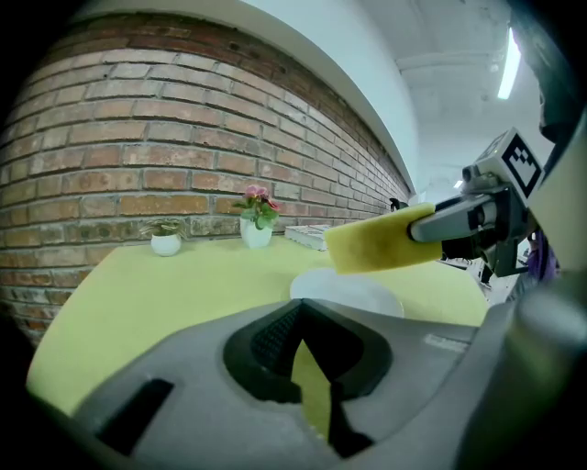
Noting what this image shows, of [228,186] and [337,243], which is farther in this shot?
[228,186]

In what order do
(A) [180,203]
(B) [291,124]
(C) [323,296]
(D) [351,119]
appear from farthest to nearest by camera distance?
(D) [351,119] → (B) [291,124] → (A) [180,203] → (C) [323,296]

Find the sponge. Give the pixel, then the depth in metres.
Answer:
(376, 244), 0.158 metres

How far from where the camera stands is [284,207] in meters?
0.48

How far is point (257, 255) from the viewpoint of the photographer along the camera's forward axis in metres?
0.29

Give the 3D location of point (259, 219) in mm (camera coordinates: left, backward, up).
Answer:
(77, -280, 28)

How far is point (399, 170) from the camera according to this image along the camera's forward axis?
1291mm

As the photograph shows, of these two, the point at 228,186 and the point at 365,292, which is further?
the point at 228,186

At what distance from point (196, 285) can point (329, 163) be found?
643mm

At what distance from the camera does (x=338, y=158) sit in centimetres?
61.8

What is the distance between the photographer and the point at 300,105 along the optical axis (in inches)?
16.23

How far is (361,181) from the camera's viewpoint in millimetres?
811

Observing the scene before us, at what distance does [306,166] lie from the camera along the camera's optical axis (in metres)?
0.51

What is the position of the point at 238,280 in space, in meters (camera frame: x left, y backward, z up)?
(0.088, -0.197, -0.072)

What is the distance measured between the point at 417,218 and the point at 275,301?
0.20 meters

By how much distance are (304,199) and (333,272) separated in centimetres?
36.4

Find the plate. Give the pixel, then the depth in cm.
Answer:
[347, 293], 19.3 cm

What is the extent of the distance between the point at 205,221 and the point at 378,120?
973 mm

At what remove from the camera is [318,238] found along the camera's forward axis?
37.6 cm
